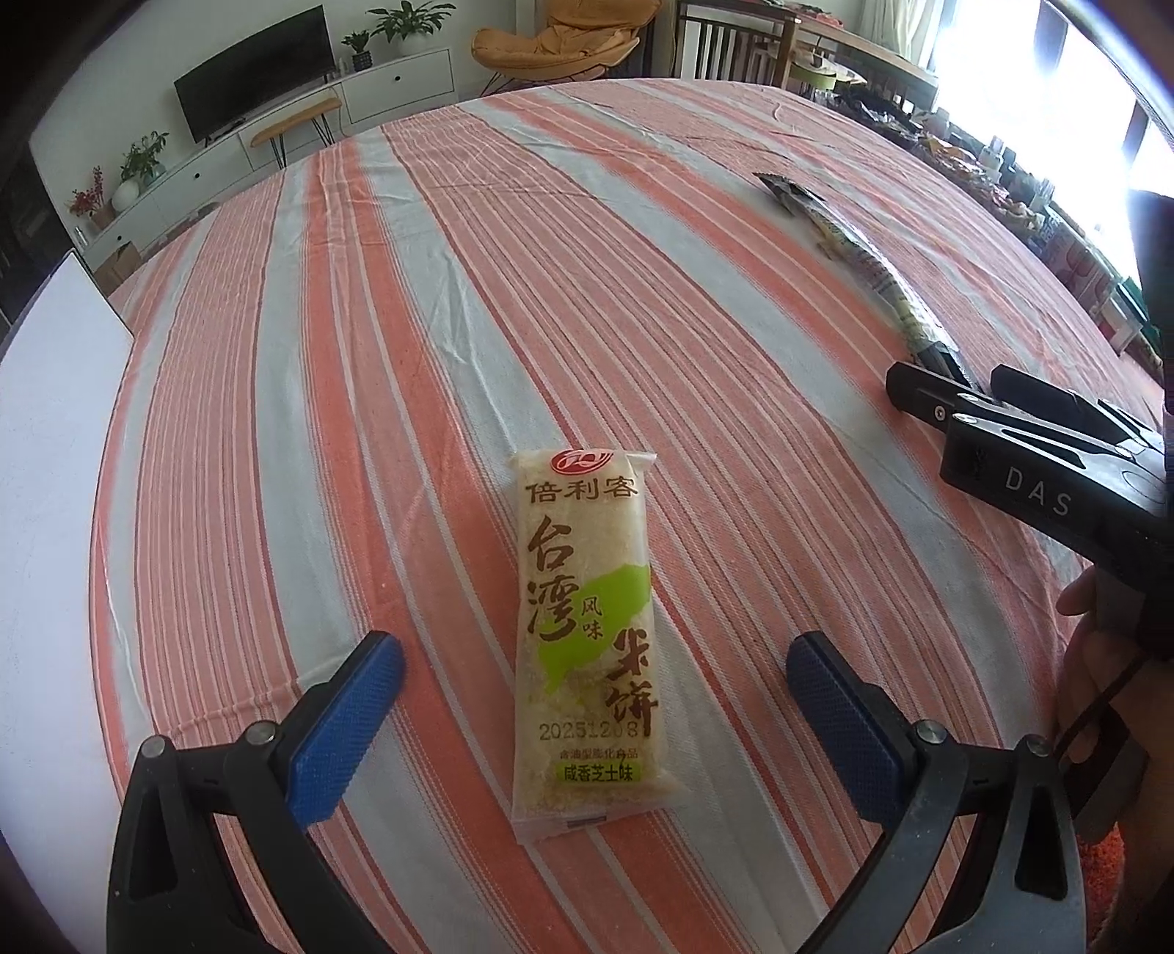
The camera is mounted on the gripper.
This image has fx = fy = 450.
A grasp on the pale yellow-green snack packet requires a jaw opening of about 3.2 centimeters.
